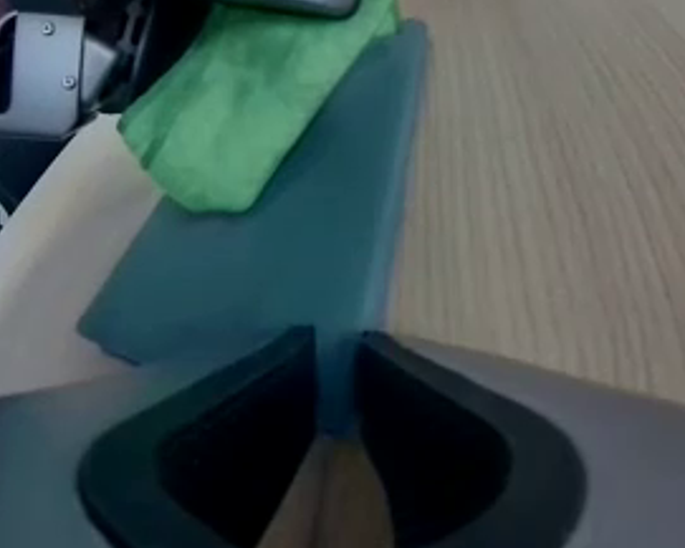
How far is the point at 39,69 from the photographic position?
0.102 metres

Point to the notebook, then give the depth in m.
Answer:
(281, 208), 0.159 m

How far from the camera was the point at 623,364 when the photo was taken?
0.089 m

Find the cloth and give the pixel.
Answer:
[243,94]

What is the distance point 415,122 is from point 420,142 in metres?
0.013

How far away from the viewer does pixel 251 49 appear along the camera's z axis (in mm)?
133

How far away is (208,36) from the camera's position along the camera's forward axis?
13.4cm

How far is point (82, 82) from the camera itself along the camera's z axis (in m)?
0.113

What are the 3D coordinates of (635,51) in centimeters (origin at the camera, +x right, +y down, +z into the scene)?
(13.2, -8.7, 12.2)

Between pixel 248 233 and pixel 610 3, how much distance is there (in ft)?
0.717

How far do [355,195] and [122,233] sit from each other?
18.6cm

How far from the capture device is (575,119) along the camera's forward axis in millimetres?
126

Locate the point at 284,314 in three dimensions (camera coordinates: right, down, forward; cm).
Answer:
(-2.1, 1.5, 14.4)

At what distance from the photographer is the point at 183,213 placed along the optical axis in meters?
0.190

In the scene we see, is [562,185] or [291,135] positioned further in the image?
[291,135]

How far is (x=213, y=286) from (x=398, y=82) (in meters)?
0.129

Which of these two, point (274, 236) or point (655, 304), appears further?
point (274, 236)

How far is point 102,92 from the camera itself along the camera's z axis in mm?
123

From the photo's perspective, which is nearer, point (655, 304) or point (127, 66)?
point (655, 304)
